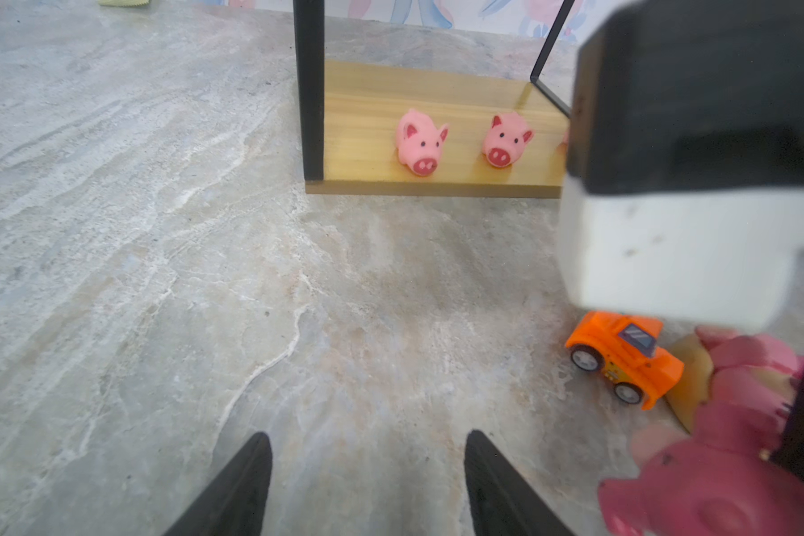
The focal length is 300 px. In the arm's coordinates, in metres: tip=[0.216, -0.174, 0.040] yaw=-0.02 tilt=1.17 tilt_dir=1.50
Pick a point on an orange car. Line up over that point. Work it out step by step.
Orange car: at (612, 343)
Where the gripper would land: (355, 468)
Offset right in the picture ≈ 0.122 m
Offset up in the picture ≈ 0.047 m
Picture right, in the arm's axes = (cos(yaw), sin(yaw)) = (cos(-0.02), sin(-0.02)) = (1.000, -0.020)
Picture up, in the arm's axes = (-sin(yaw), cos(yaw)) = (0.020, 1.000)
Move = offset right · picture right + offset up · picture up = 0.122 · (1.000, -0.020) + 0.047 · (0.020, 1.000) = (0.123, 0.045) m
New position = tip + move = (0.216, -0.174) + (0.123, 0.045) = (0.339, -0.129) m
Length of the move = √(0.123² + 0.045²) = 0.131 m
Lined up before the move (within 0.02 m)? 0.131 ≥ 0.02, so no
